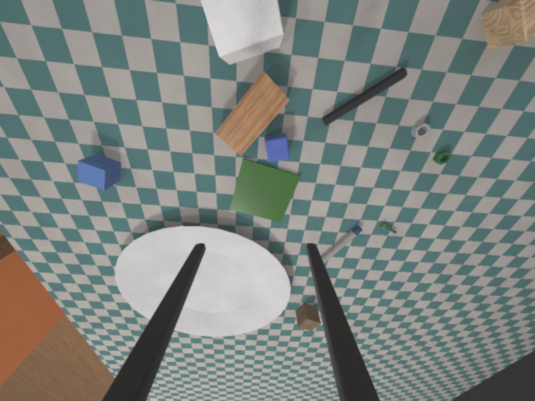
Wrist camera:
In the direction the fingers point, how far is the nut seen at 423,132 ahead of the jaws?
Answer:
11.4 cm in the pointing direction.
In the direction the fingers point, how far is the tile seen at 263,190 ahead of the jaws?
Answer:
11.0 cm in the pointing direction.
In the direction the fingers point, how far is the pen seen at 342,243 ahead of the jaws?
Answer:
10.6 cm in the pointing direction.
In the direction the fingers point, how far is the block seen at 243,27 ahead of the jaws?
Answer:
7.0 cm in the pointing direction.
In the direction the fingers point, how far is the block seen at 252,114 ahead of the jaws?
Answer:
9.2 cm in the pointing direction.
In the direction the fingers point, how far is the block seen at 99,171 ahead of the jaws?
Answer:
8.6 cm in the pointing direction.
